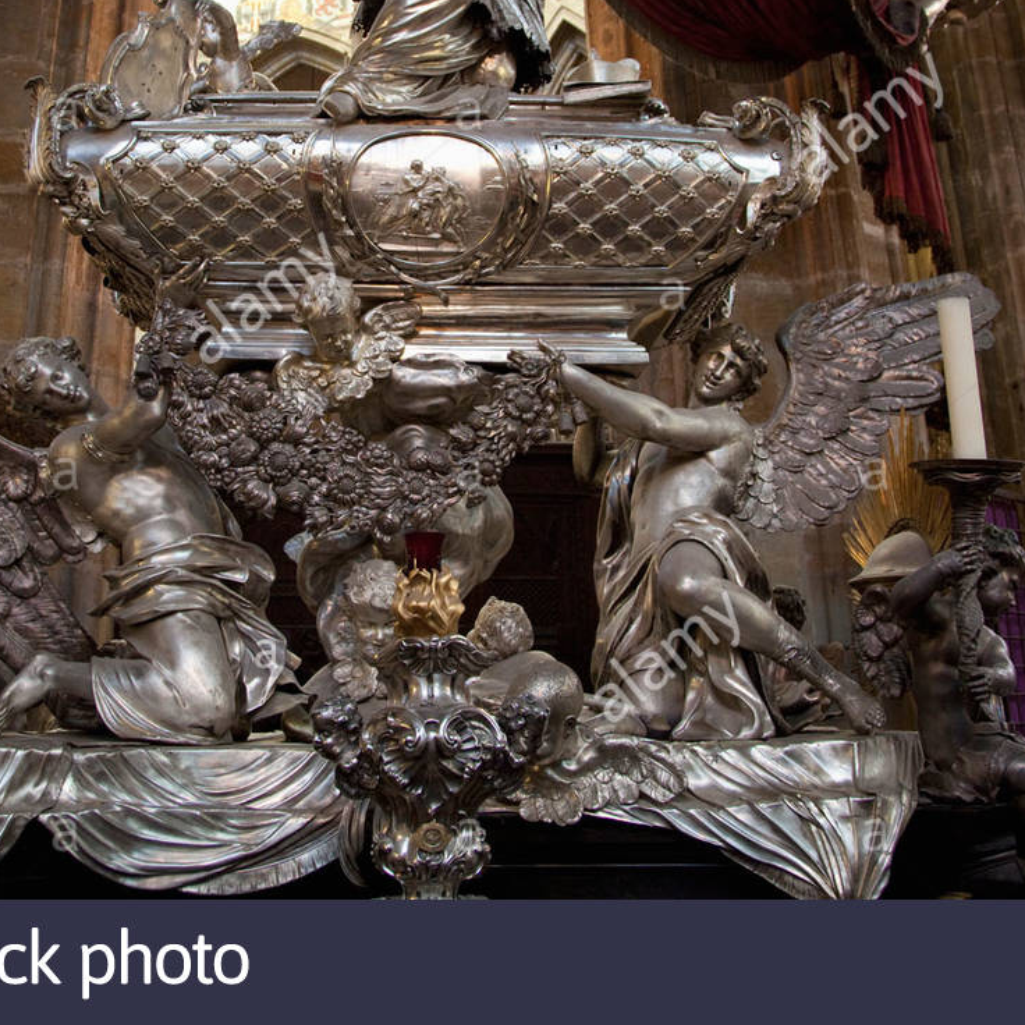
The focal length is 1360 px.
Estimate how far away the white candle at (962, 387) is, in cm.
253.5
